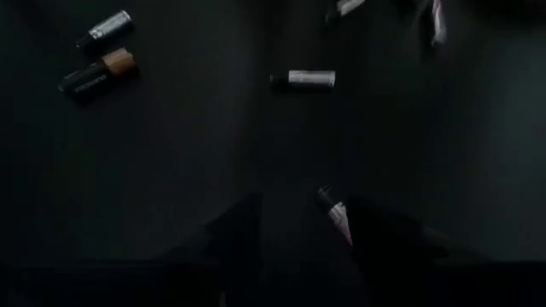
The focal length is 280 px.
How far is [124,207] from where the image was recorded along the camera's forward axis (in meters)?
0.159

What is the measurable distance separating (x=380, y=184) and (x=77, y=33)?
9.84 inches

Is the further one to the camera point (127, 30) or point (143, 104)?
point (127, 30)

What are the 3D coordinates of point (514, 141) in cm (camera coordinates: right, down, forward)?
(15.7, -0.8, 18.1)

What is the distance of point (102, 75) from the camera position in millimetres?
190

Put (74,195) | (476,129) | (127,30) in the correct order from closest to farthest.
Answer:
(74,195) < (476,129) < (127,30)

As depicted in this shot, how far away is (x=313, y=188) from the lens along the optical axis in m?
0.165

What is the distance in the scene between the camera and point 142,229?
0.154 meters

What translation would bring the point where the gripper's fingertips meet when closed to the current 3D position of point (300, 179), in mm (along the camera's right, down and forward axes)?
(5, -3, 58)

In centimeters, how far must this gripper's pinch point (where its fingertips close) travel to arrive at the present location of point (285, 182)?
5.8

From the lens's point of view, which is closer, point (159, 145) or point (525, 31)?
point (159, 145)

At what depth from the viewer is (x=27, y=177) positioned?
16.5cm

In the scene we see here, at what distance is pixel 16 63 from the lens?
20.0cm

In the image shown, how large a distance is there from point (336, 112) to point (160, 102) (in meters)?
0.120

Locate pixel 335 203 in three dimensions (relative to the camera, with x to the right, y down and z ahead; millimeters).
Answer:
(35, 29, 162)

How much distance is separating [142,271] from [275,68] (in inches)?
7.27

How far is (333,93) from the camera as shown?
0.194 meters

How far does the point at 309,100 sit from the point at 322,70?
29 millimetres

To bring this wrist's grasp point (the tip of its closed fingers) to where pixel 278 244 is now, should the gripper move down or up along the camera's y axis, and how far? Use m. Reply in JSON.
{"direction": "down", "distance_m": 0.031}

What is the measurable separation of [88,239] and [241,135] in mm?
105

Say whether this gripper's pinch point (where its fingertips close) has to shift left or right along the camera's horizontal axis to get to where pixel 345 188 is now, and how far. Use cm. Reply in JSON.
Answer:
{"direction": "right", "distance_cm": 3.1}

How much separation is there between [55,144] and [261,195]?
0.135 meters

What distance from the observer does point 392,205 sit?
162mm

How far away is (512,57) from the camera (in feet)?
0.694

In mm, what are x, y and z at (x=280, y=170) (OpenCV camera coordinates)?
(3, 10, 170)

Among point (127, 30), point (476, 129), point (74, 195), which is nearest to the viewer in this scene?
point (74, 195)
